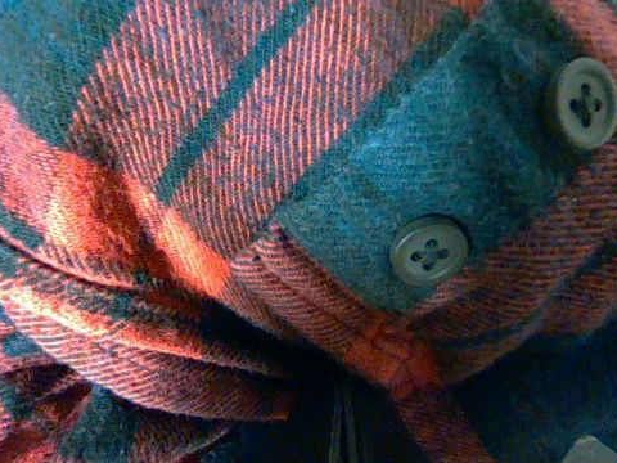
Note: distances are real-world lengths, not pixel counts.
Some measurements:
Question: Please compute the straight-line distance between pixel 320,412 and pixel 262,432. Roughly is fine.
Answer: Straight-line distance, pixel 320,412 to pixel 262,432: 24 mm.

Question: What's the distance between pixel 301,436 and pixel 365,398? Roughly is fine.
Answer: As the crow flies, pixel 301,436 to pixel 365,398 is 15 mm.

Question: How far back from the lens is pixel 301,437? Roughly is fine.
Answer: Looking through the camera, pixel 301,437 is about 58 mm away.

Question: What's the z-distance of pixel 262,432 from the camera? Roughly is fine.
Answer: The camera sees pixel 262,432 at a depth of 84 mm.

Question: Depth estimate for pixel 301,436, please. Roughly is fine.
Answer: Pixel 301,436 has a depth from the camera of 59 mm.

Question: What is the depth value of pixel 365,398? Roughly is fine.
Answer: Along the camera's viewing axis, pixel 365,398 is 70 mm out.

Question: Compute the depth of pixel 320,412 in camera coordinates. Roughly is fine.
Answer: The scene depth at pixel 320,412 is 66 mm.

